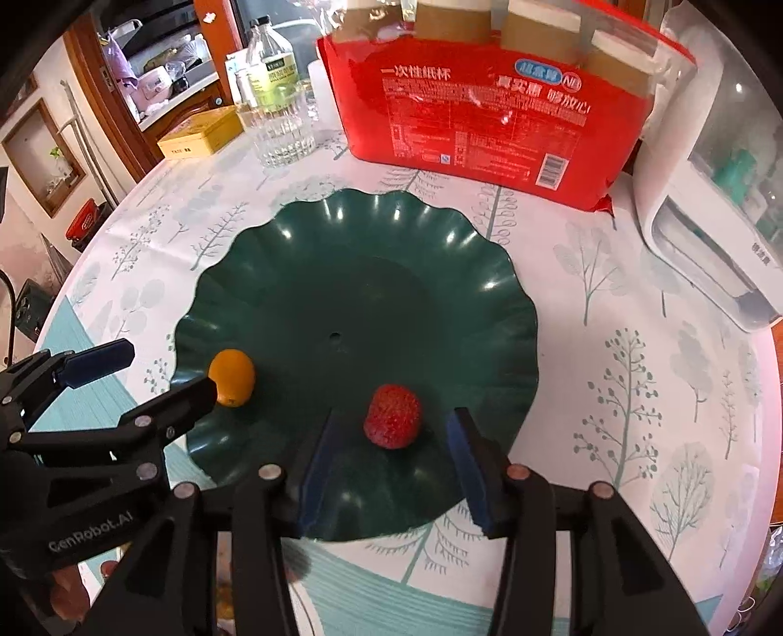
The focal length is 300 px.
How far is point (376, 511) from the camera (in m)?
0.134
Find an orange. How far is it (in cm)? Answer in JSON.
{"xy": [232, 370], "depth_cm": 15.6}
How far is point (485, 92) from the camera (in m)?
0.163
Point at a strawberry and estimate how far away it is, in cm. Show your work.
Location: (392, 422)
Endpoints: (384, 448), (404, 387)
Apparent span = sqrt((404 - 384)^2 + (448 - 387)^2) = 64 px
Actual span: about 3.2 cm
Depth = focal length * actual span / apparent span = 300 * 3.2 / 64 = 15.0 cm
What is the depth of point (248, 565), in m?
0.043
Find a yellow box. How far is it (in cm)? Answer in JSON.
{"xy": [202, 133], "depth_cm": 30.9}
